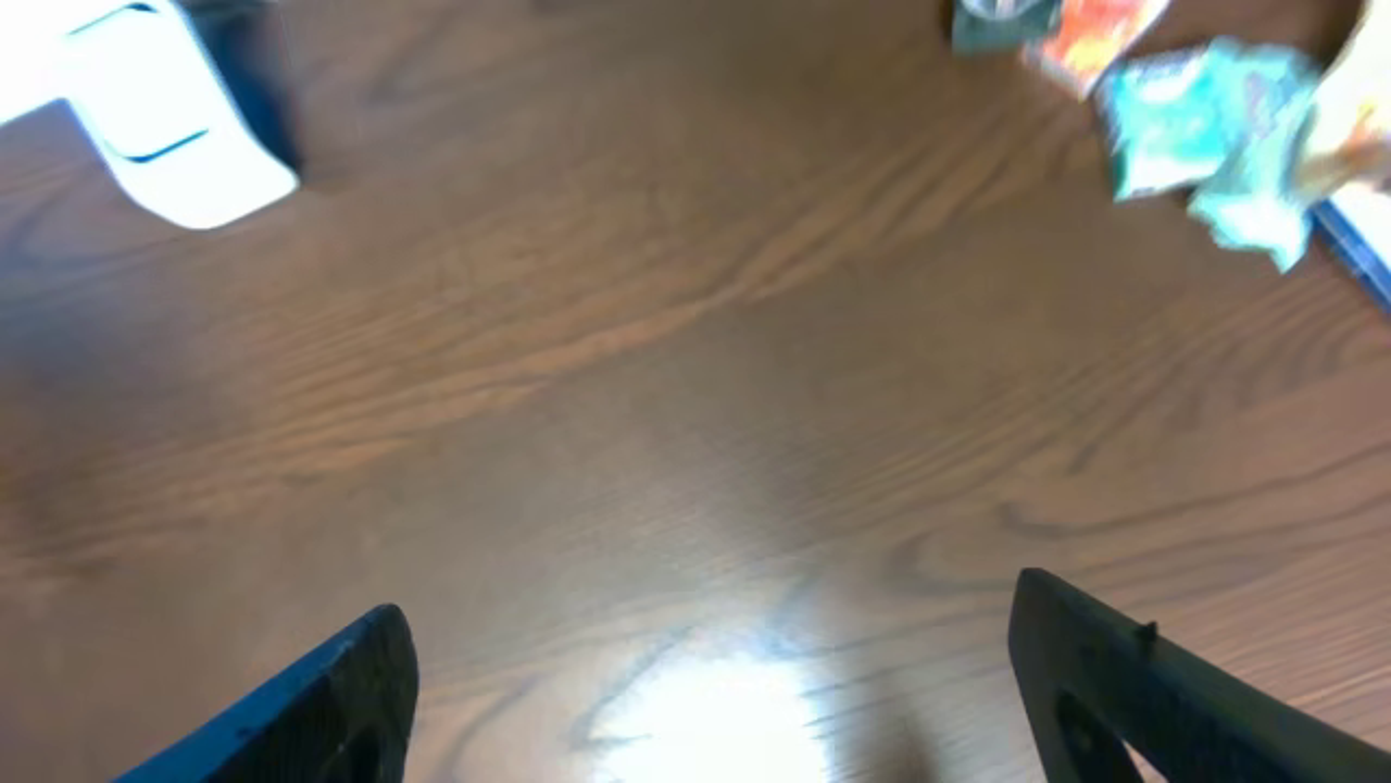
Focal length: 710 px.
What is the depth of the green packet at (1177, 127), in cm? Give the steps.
True size ≈ 7.9 cm
Edges: (1163, 55), (1189, 183)
Apparent size = √((1189 - 1163)² + (183 - 55)²) = 131 px
Depth = focal length · true size / apparent size = 710 · 7.9 / 131 = 42.8 cm
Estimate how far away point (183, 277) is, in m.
0.51
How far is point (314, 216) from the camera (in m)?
0.51
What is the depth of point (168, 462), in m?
0.50
